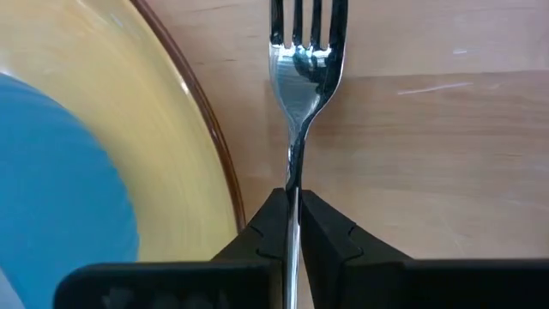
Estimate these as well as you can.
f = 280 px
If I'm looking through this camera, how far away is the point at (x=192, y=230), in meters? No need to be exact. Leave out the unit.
0.15

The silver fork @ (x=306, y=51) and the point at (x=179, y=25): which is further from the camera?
point at (x=179, y=25)

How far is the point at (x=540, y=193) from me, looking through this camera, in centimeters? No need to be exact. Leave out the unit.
10

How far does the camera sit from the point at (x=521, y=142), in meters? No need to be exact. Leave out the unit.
0.09

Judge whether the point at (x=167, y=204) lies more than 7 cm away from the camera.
yep

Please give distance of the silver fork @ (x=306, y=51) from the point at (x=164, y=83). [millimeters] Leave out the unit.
67

